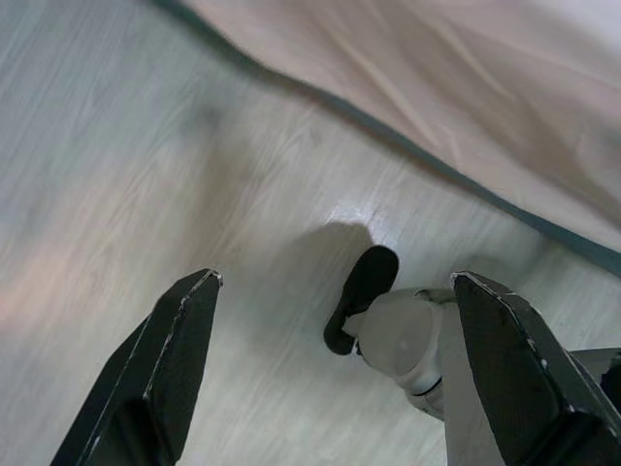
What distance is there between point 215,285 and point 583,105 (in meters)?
0.254

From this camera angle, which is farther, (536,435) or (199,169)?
(199,169)

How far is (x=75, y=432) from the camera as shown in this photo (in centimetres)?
6.0

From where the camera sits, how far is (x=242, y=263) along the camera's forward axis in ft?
2.014

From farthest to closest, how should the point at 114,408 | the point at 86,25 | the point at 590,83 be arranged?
the point at 86,25 → the point at 590,83 → the point at 114,408

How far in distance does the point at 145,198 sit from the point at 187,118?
0.455ft

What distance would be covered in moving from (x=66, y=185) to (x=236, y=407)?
439 millimetres

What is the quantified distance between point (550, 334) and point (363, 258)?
20.64 inches

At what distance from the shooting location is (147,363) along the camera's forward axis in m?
0.071

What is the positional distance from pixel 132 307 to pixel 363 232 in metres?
0.381

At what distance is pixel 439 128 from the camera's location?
14.22 inches

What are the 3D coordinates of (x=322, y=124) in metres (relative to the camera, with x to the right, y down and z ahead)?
(0.014, -0.162, 0.604)

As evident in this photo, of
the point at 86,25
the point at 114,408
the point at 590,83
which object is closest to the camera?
the point at 114,408

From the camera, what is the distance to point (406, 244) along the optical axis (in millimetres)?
621

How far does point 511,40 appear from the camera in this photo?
22.9 cm

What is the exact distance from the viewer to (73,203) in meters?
0.612

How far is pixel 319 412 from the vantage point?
24.76 inches

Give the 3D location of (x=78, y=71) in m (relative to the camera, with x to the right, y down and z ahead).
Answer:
(-0.357, -0.243, 0.598)

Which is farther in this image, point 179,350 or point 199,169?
point 199,169

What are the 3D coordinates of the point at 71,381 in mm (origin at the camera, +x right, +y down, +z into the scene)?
(-386, 240, 628)

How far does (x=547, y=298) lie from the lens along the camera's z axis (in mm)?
641

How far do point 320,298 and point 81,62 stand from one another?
512 mm
